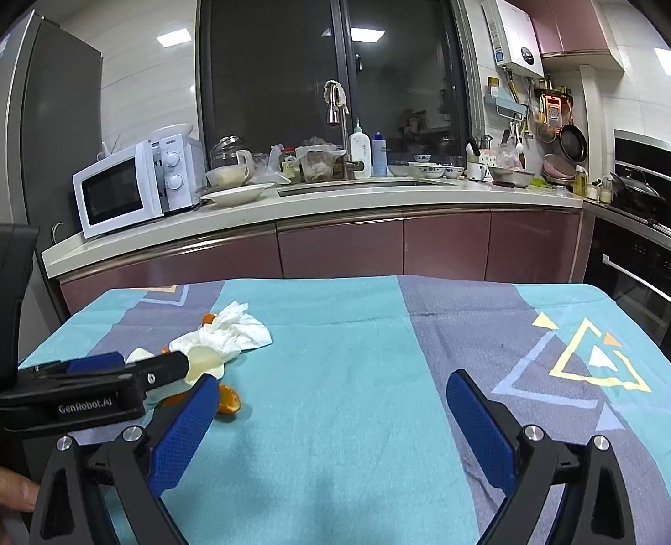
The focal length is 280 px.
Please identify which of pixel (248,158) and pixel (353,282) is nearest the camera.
pixel (353,282)

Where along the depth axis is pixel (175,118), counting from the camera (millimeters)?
957 millimetres

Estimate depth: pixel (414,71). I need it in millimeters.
1269 millimetres

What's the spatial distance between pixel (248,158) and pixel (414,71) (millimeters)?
1096 millimetres

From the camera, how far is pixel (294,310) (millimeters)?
334 millimetres

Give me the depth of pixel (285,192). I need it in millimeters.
868 millimetres

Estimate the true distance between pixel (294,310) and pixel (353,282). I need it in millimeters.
94 millimetres

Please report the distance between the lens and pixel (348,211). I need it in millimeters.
721 millimetres

